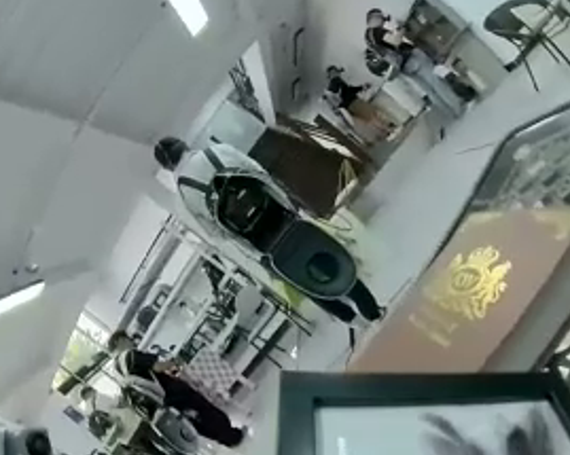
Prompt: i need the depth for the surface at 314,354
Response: Maybe 2.372 m.

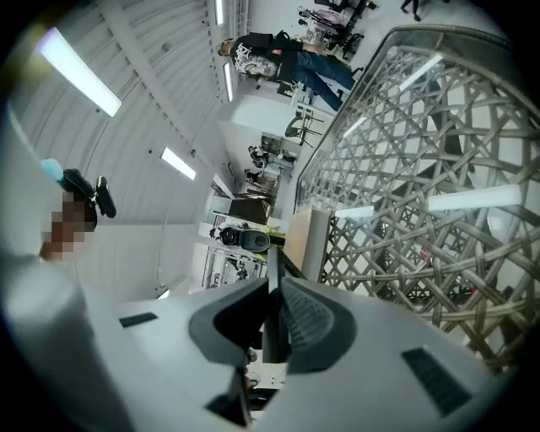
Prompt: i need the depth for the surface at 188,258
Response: Maybe 3.561 m.

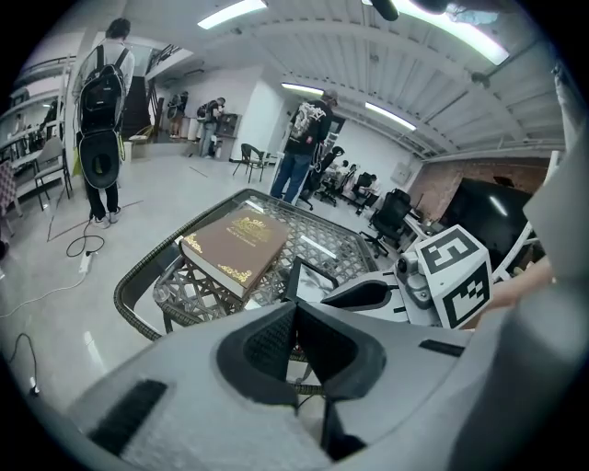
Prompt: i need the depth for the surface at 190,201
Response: Maybe 1.429 m.

